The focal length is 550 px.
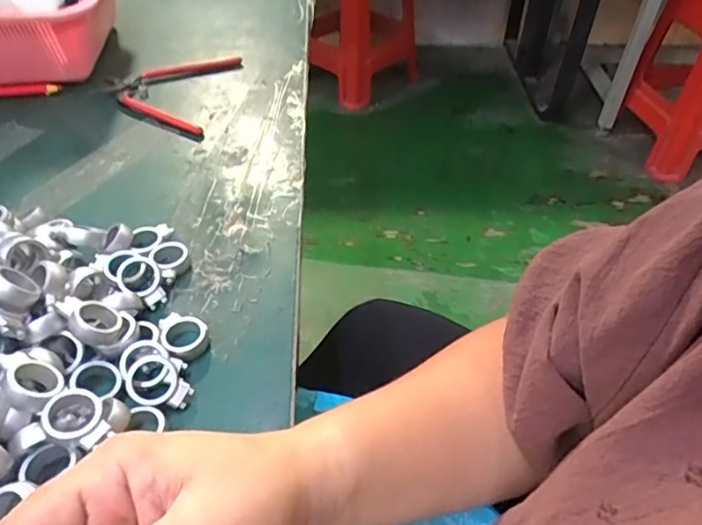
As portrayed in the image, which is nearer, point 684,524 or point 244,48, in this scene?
point 684,524

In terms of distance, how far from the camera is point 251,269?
1.195 feet

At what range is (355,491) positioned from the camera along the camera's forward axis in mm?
228

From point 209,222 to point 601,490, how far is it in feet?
0.977

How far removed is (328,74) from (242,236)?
144.1cm

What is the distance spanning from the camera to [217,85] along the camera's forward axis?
541mm

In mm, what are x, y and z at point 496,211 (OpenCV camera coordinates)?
(400, -139, 1505)

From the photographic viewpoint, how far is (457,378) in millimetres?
293

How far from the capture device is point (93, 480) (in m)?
0.184

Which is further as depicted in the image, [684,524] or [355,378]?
[355,378]

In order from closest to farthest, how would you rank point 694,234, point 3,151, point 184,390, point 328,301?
point 694,234 → point 184,390 → point 3,151 → point 328,301

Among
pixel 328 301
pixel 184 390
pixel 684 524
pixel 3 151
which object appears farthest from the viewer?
pixel 328 301

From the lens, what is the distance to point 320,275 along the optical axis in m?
1.382

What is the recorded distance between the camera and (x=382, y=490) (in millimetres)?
238

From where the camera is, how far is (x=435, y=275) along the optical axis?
1.347 metres

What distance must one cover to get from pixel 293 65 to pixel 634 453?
1.581ft

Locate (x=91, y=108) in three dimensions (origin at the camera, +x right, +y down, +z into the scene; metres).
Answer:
(-0.240, -0.142, 0.507)

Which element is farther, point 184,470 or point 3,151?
point 3,151

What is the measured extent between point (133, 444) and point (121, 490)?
0.049ft

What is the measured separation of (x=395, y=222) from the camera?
4.759 feet

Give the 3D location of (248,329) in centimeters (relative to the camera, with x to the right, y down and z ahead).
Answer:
(-6.1, 4.0, 32.8)

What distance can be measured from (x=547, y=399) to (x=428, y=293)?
3.438ft

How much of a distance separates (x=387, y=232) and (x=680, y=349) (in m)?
1.234
